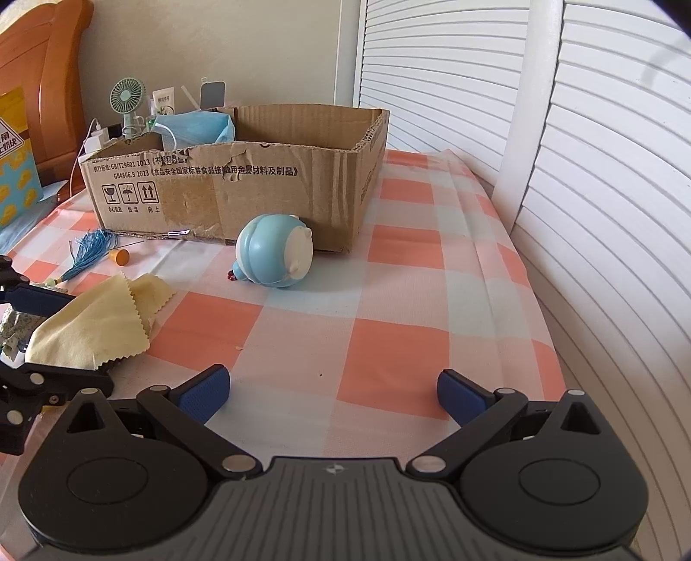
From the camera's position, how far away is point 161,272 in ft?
0.70

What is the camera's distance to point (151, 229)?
0.24m

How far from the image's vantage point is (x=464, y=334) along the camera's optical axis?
17.6cm

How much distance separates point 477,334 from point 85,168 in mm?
337

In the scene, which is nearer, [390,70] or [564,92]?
[564,92]

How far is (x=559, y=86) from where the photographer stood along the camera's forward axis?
20.6cm

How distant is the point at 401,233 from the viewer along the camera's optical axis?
0.840ft

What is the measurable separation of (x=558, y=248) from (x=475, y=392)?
0.26 meters

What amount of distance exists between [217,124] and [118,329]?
0.29 metres

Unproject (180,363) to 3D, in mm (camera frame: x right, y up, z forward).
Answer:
(-83, -36, 157)

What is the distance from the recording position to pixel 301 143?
0.41m

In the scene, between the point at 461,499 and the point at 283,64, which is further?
the point at 283,64

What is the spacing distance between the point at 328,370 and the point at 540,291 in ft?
0.89

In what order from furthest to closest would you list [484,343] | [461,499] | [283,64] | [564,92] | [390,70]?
[283,64], [390,70], [564,92], [484,343], [461,499]

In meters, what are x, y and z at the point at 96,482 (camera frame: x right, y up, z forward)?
(-0.044, -0.034, 0.040)

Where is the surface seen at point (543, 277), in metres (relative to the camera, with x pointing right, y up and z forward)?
(0.225, 0.021, 0.294)

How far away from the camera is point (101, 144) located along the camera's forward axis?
0.62 metres

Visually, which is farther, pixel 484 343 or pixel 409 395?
pixel 484 343

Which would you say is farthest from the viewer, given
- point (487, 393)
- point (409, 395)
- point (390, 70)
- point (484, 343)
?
point (390, 70)

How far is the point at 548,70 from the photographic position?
0.684 feet

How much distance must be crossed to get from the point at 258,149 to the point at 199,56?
2.982ft

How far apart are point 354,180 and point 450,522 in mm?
181

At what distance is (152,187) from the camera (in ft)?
0.69
